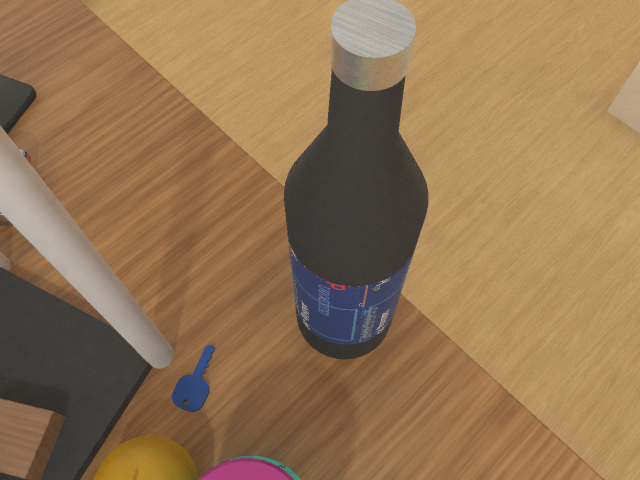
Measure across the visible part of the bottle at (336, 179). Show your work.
Real size ≈ 7.0 cm
Edges: (286, 179), (424, 179)
Apparent size = 424 - 286 = 138 px
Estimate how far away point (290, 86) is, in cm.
157.8
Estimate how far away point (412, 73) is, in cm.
159.7
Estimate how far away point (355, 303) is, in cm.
35.4
